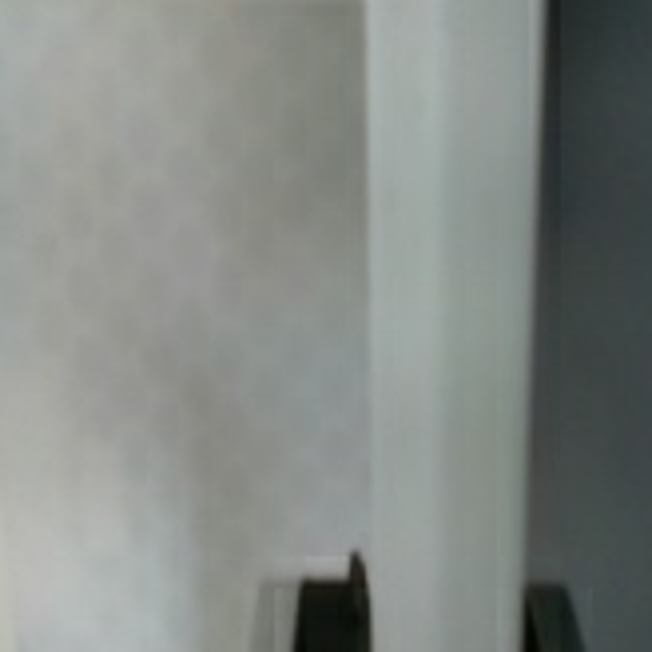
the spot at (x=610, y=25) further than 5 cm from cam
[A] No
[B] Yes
[B]
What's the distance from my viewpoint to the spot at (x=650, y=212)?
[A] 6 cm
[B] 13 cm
[B]
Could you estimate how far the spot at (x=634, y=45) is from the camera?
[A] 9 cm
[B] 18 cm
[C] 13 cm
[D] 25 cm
[C]
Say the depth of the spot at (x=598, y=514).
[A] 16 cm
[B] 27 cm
[A]
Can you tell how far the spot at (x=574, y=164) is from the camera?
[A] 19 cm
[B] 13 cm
[B]
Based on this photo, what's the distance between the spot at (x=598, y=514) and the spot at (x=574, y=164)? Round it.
6 cm
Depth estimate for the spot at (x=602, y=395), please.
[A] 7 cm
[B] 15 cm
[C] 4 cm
[B]
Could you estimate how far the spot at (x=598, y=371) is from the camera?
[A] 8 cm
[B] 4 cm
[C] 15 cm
[C]
